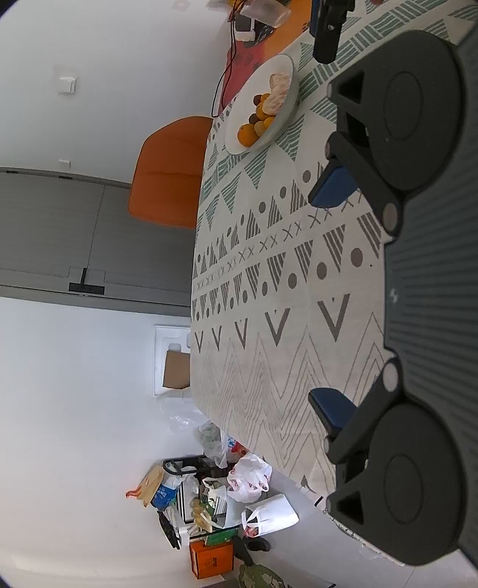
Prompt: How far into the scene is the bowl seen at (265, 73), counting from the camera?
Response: 0.37 meters

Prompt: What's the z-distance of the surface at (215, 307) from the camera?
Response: 0.49 meters

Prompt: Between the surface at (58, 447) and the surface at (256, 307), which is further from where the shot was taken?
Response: the surface at (58, 447)

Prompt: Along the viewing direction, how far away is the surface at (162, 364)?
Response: 1.66 meters

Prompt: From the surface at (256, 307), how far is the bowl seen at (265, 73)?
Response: 0.42 meters

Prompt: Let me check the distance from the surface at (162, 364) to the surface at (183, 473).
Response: 0.72 meters

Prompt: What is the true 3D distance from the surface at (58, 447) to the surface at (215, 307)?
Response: 1.64 meters

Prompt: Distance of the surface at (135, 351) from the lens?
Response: 1.60 meters

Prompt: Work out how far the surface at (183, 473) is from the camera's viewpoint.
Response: 1.42 meters

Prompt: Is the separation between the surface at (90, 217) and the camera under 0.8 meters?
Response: no

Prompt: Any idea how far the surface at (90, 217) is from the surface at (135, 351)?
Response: 0.92 meters

